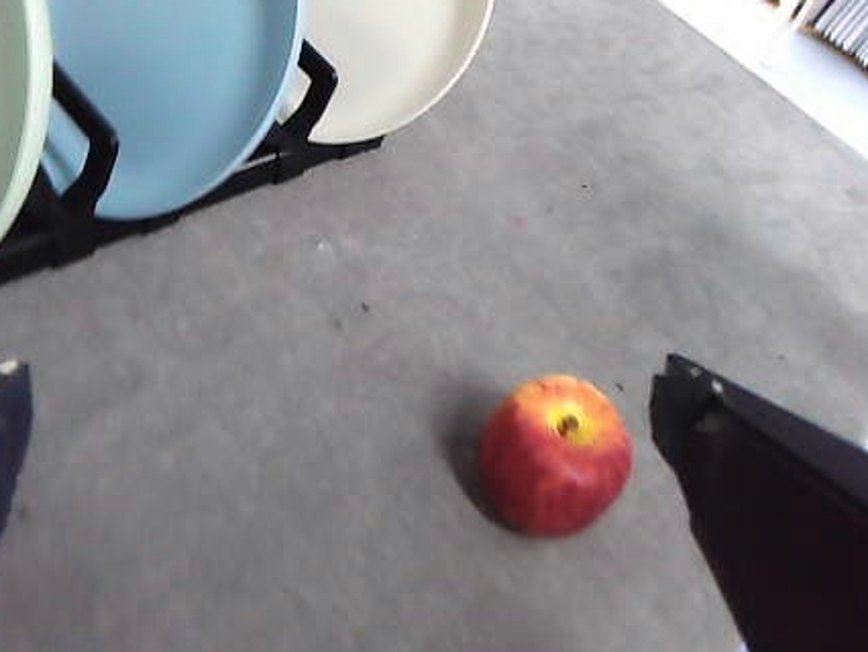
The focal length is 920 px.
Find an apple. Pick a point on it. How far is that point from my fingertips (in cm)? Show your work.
Where the fingertips would meet: pixel (346, 390), depth ≈ 13.3 cm
Apple: pixel (557, 441), depth ≈ 42.2 cm
Ahead = object depth - fingertip depth = 42.2 - 13.3 = 28.9 cm
Right of the fingertips ≈ 9.6 cm
Down from the fingertips ≈ 8.2 cm
Total distance = √(ahead² + right² + down²) = √(28.9² + 9.6² + 8.2²) = 31.5 cm
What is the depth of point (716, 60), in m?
0.931
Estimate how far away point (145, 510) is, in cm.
39.9
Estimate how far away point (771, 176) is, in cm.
80.3
